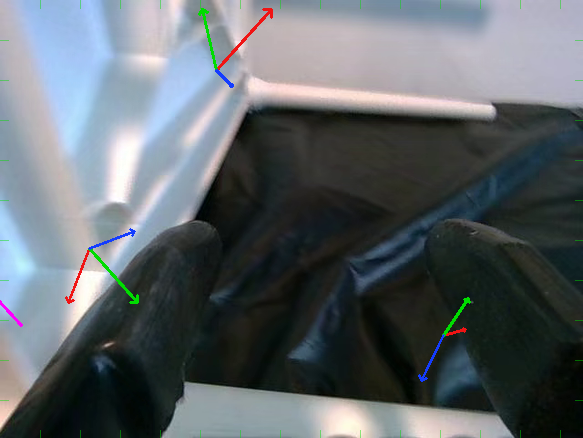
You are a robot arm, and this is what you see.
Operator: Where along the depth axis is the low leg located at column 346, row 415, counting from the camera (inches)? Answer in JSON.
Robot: {"estimate_in": 7.7}
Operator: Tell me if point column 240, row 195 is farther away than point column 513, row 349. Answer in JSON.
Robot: {"estimate": true}
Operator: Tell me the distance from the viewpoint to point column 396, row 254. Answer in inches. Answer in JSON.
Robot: {"estimate_in": 12.0}
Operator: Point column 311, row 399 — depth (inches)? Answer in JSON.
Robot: {"estimate_in": 8.0}
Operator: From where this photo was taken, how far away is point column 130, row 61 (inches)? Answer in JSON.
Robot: {"estimate_in": 9.0}
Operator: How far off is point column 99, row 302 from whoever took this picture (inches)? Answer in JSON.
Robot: {"estimate_in": 2.5}
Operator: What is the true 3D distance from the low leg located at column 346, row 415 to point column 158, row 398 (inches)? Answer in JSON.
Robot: {"estimate_in": 6.2}
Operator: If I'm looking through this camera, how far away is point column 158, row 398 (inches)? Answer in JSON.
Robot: {"estimate_in": 2.5}
